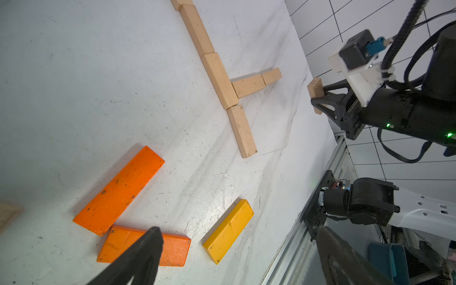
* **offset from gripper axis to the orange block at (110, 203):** left: 5.0 inches, down: 1.4 inches
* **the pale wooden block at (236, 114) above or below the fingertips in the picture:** above
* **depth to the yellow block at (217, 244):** 8.7 inches
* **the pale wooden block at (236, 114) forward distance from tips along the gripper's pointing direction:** 8.3 inches
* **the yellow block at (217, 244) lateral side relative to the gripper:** left
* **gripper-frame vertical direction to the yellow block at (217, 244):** down
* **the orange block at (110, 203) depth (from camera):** 6.3 inches
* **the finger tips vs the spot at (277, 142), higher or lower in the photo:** lower
